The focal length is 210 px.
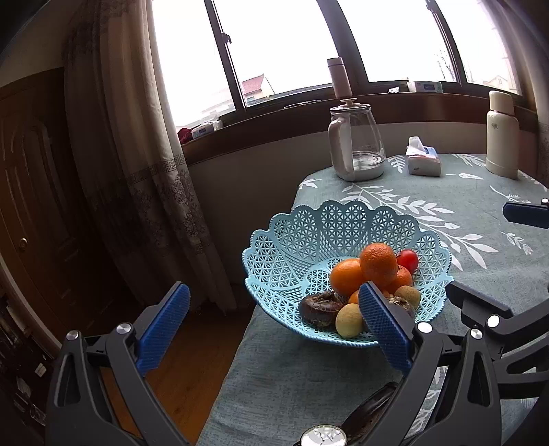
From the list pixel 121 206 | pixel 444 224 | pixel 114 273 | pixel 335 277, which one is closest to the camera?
pixel 335 277

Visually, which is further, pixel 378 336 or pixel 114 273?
pixel 114 273

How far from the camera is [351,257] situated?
0.865ft

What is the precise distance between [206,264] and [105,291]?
949 mm

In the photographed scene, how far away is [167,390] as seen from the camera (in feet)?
2.374

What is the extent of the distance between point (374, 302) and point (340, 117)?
1.547 feet

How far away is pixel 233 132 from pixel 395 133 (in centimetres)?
64.0

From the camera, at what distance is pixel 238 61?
2.521ft

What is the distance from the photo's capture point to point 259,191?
895 mm

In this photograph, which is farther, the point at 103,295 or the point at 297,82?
the point at 103,295

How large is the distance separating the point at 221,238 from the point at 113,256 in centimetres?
83.7

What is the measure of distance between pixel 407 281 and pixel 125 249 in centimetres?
144.1

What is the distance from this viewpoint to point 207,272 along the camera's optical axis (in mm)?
1018

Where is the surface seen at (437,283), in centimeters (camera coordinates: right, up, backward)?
(15.7, -5.6, -15.1)

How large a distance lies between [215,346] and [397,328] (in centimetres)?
114.2

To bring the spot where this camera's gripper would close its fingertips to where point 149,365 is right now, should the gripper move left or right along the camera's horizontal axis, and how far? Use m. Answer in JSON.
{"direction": "left", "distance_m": 0.049}

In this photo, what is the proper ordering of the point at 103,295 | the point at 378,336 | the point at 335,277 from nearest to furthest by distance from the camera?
1. the point at 378,336
2. the point at 335,277
3. the point at 103,295

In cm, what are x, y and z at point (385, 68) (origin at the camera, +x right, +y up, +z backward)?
(48.9, 68.0, -62.8)

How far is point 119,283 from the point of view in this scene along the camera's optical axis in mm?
1268

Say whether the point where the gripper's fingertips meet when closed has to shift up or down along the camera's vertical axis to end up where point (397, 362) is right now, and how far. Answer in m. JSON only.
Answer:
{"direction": "down", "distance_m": 0.021}

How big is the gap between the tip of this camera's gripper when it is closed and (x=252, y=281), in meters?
0.060

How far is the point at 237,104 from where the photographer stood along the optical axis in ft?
2.769

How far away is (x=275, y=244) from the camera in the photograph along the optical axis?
257 mm

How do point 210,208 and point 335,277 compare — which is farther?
point 210,208

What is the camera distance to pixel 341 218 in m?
0.289

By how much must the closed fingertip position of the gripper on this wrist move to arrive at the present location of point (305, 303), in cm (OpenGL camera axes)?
(3.0, -3.5, -4.7)

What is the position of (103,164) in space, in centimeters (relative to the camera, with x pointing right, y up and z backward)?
(-97.1, 34.8, -88.9)
